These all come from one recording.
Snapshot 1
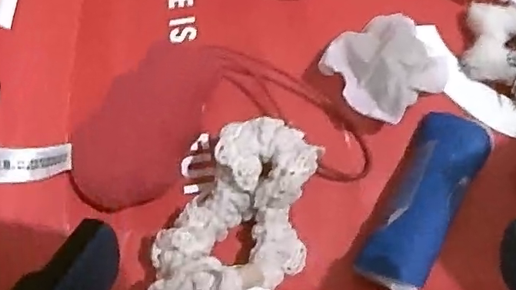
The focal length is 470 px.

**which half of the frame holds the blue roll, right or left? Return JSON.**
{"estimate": "right"}

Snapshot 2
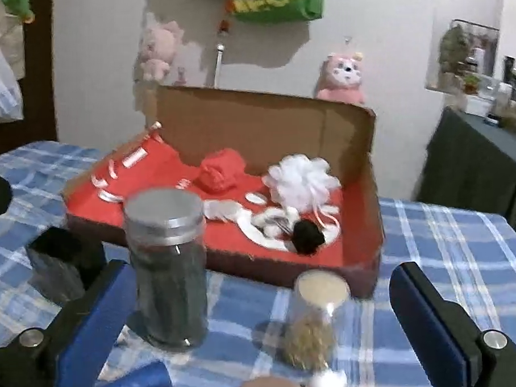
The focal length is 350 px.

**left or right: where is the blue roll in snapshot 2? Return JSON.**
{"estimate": "left"}

